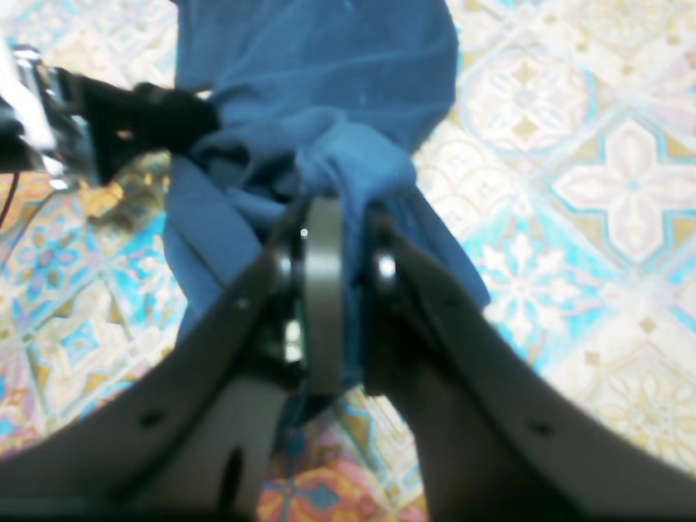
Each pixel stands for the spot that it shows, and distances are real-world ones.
dist the spot at pixel [505, 66] to the spot at pixel [61, 118]?
Answer: 29.0 cm
Between the spot at pixel [46, 393] and the spot at pixel [472, 369], what's the distance?
Answer: 35.9 cm
how far the spot at pixel [583, 379] from the spot at pixel [198, 349]
Answer: 23.3 cm
Tell me if the spot at pixel [198, 349] is nearer to the camera than 15 cm. Write 1 for yes and 0 for no.
Answer: 1
Which is nearer in depth, the spot at pixel [46, 393] or the spot at pixel [61, 118]?
Answer: the spot at pixel [61, 118]
How far back from the lens is the spot at pixel [472, 369]?
Answer: 6.7 cm
What's the distance from my viewpoint to the spot at pixel [583, 379]?
Answer: 24.3 cm
